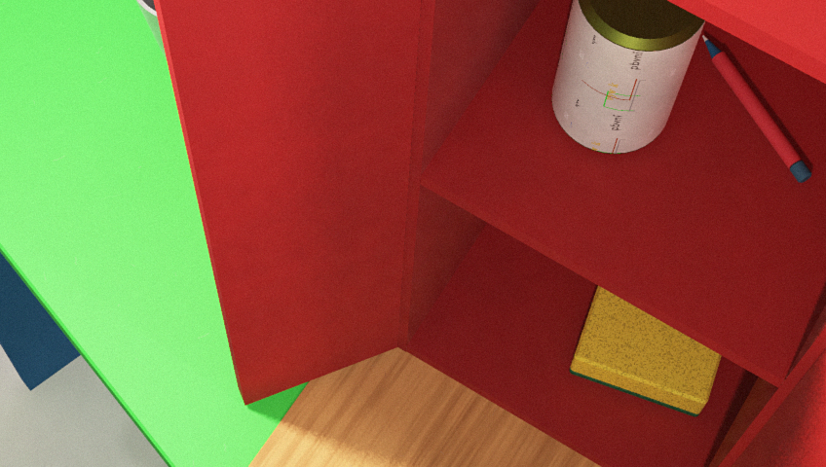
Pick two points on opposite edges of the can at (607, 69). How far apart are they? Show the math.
True span ≈ 6.4 cm
Endpoints: (559, 59), (679, 86)
Span in pixels = √((679 − 559)² + (86 − 59)²) = 123 px
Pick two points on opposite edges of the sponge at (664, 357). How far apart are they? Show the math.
True span ≈ 9.5 cm
Endpoints: (582, 329), (714, 375)
Span in pixels = √((714 − 582)² + (375 − 329)²) = 140 px
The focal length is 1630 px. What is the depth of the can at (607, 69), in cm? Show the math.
Depth = focal length × true span / span in pixels = 1630 × 6.4 / 123 = 84.8 cm
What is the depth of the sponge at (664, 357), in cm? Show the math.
Depth = focal length × true span / span in pixels = 1630 × 9.5 / 140 = 110.6 cm
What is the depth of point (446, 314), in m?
1.16
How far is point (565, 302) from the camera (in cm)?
116.6
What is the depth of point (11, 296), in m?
1.82
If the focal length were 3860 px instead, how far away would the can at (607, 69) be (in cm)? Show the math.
Depth = focal length × true span / span in pixels = 3860 × 6.4 / 123 = 200.8 cm
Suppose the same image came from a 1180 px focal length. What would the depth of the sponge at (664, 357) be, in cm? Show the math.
Depth = focal length × true span / span in pixels = 1180 × 9.5 / 140 = 80.1 cm
